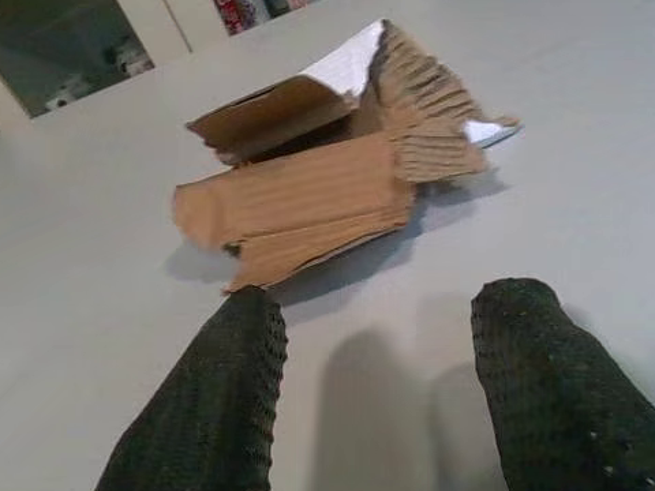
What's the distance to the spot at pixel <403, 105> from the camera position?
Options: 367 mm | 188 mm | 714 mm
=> 188 mm
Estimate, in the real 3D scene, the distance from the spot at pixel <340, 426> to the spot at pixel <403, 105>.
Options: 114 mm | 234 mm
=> 114 mm
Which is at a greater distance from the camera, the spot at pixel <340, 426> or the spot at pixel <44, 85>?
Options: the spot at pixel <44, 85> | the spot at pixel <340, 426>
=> the spot at pixel <44, 85>
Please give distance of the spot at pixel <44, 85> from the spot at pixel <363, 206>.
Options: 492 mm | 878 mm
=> 878 mm
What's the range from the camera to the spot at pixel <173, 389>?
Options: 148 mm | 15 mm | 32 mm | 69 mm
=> 69 mm
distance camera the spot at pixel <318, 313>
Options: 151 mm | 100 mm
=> 151 mm
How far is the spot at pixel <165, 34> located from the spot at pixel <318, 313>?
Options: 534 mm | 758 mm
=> 758 mm
